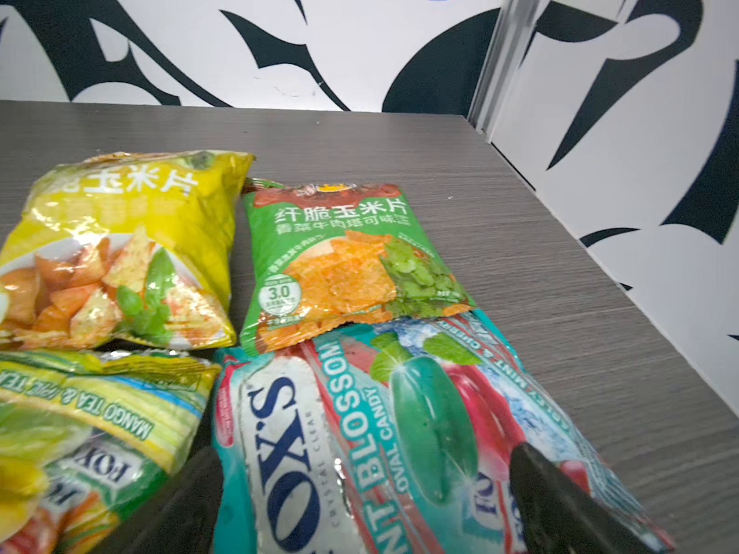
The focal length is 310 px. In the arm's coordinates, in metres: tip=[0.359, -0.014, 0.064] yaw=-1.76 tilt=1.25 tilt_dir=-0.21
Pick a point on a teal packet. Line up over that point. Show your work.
Teal packet: at (360, 412)
Where the gripper would land: (360, 479)
Offset right in the picture ≈ 0.000 m
Offset up in the picture ≈ 0.021 m
Picture right, in the arm's axes = (cos(yaw), sin(yaw)) = (cos(-1.76), sin(-1.76)) = (-0.188, -0.982)
Picture up, in the arm's axes = (-sin(yaw), cos(yaw)) = (0.982, -0.188)
Move = offset right · picture right + offset up · picture up = 0.000 · (-0.188, -0.982) + 0.021 · (0.982, -0.188) = (0.021, -0.004) m
New position = tip + move = (0.359, -0.014) + (0.021, -0.004) = (0.380, -0.018) m
Length of the move = √(0.021² + (-0.004)²) = 0.021 m
Already lined up (within 0.02 m)? 0.021 ≥ 0.02, so no
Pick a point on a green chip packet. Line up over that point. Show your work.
Green chip packet: at (342, 254)
Where the gripper would land: (360, 479)
Offset right in the picture ≈ -0.012 m
Offset up in the picture ≈ 0.100 m
Picture right, in the arm's axes = (cos(yaw), sin(yaw)) = (cos(-1.76), sin(-1.76)) = (-0.188, -0.982)
Picture up, in the arm's axes = (-sin(yaw), cos(yaw)) = (0.982, -0.188)
Move = offset right · picture right + offset up · picture up = -0.012 · (-0.188, -0.982) + 0.100 · (0.982, -0.188) = (0.100, -0.007) m
New position = tip + move = (0.359, -0.014) + (0.100, -0.007) = (0.459, -0.021) m
Length of the move = √(0.100² + (-0.007)²) = 0.100 m
Already lined up (within 0.02 m)? 0.100 ≥ 0.02, so no
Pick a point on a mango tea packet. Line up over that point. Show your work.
Mango tea packet: at (87, 417)
Where the gripper would land: (360, 479)
Offset right in the picture ≈ -0.106 m
Offset up in the picture ≈ 0.019 m
Picture right, in the arm's axes = (cos(yaw), sin(yaw)) = (cos(-1.76), sin(-1.76)) = (-0.188, -0.982)
Picture up, in the arm's axes = (-sin(yaw), cos(yaw)) = (0.982, -0.188)
Move = offset right · picture right + offset up · picture up = -0.106 · (-0.188, -0.982) + 0.019 · (0.982, -0.188) = (0.039, 0.101) m
New position = tip + move = (0.359, -0.014) + (0.039, 0.101) = (0.398, 0.087) m
Length of the move = √(0.039² + 0.101²) = 0.108 m
Already lined up (within 0.02 m)? 0.108 ≥ 0.02, so no
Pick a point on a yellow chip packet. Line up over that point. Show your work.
Yellow chip packet: at (126, 249)
Where the gripper would land: (360, 479)
Offset right in the picture ≈ -0.120 m
Offset up in the picture ≈ 0.092 m
Picture right, in the arm's axes = (cos(yaw), sin(yaw)) = (cos(-1.76), sin(-1.76)) = (-0.188, -0.982)
Picture up, in the arm's axes = (-sin(yaw), cos(yaw)) = (0.982, -0.188)
Move = offset right · picture right + offset up · picture up = -0.120 · (-0.188, -0.982) + 0.092 · (0.982, -0.188) = (0.113, 0.101) m
New position = tip + move = (0.359, -0.014) + (0.113, 0.101) = (0.472, 0.087) m
Length of the move = √(0.113² + 0.101²) = 0.152 m
Already lined up (within 0.02 m)? 0.152 ≥ 0.02, so no
